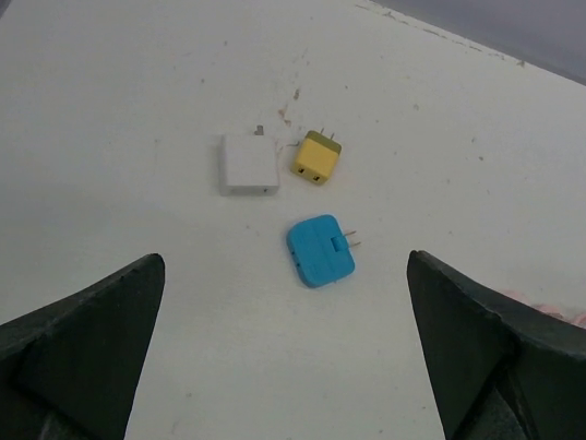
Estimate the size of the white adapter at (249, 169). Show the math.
Physical size: about 6.1 cm
Opposite edges: (249, 134), (249, 194)
Size in the image = 194 - 134 = 60 px
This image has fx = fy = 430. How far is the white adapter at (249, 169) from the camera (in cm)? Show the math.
Distance from the camera = focal length * physical size / size in the image = 430 * 6.1 / 60 = 43.7 cm
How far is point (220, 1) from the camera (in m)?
0.514
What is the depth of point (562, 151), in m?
0.613
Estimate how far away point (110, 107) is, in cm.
41.7
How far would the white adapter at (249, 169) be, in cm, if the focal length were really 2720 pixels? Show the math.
Distance from the camera = focal length * physical size / size in the image = 2720 * 6.1 / 60 = 276.5 cm
